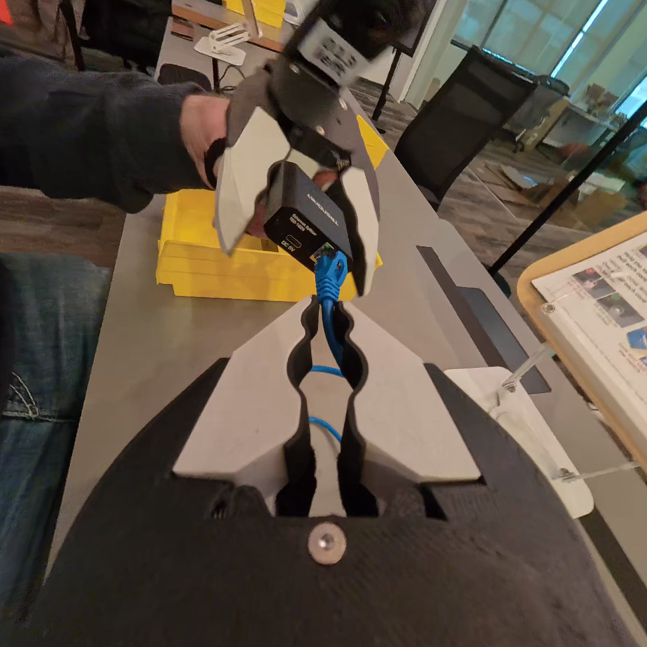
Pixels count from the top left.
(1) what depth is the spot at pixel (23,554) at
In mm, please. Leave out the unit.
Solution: 249
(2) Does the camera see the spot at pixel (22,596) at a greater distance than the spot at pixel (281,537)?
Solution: Yes.
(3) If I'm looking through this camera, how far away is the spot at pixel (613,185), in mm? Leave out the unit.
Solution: 3235
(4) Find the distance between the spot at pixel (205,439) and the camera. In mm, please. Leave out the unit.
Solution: 70
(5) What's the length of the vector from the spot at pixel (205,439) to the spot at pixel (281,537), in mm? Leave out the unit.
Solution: 30
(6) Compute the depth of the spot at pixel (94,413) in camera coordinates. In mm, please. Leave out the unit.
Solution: 306
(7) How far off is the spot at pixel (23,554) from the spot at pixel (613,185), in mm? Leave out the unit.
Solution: 4688
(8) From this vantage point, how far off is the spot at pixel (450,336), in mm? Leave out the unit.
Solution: 556
